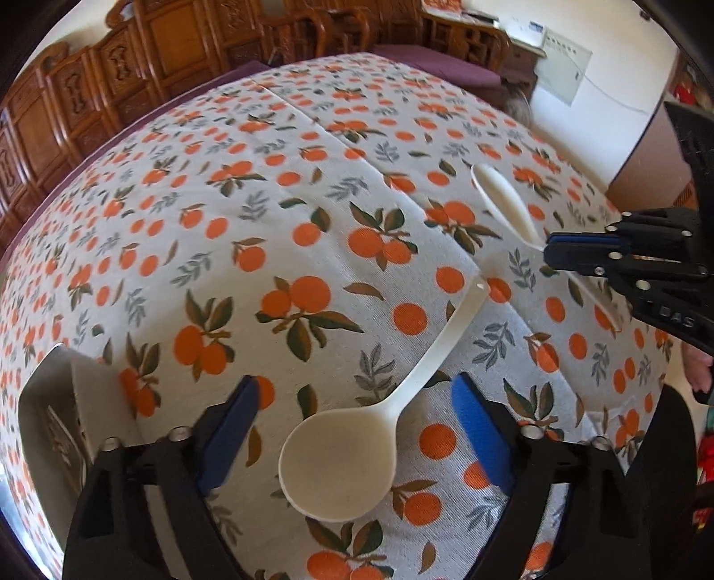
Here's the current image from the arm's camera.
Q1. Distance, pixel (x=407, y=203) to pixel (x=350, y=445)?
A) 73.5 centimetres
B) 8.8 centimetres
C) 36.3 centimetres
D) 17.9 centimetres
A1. D

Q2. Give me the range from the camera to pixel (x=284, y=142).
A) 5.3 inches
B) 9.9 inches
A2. B

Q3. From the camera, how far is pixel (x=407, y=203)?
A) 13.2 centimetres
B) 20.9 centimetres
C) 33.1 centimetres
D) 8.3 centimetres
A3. B

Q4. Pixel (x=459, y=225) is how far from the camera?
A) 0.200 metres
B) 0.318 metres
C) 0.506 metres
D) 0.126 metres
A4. A

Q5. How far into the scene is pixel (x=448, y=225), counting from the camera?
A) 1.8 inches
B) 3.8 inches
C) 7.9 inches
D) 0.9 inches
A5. C

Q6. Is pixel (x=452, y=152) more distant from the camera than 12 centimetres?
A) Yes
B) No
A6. A

